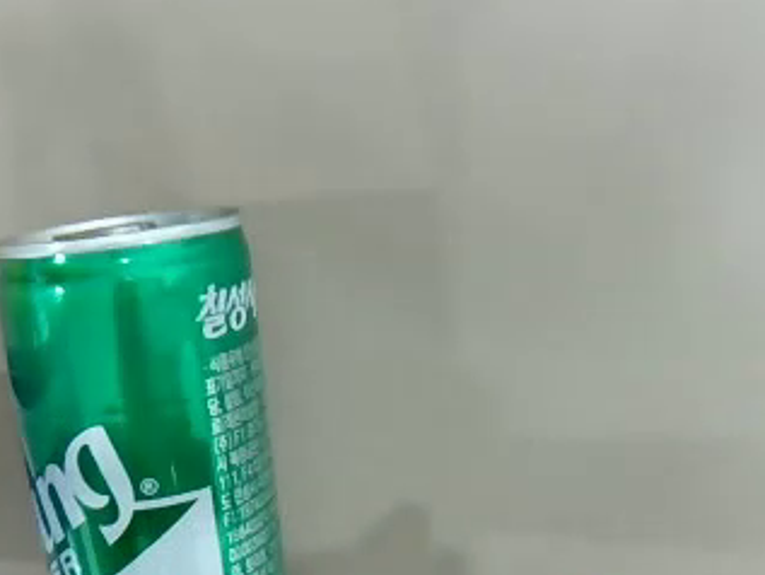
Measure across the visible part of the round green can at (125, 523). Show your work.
Actual size: about 4.8 cm
Edges: (42, 536), (276, 502)
Size in pixels = sqrt((276 - 42)^2 + (536 - 502)^2) = 236 px
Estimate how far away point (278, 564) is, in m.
0.182
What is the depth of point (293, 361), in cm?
20.2
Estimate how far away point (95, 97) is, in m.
0.190
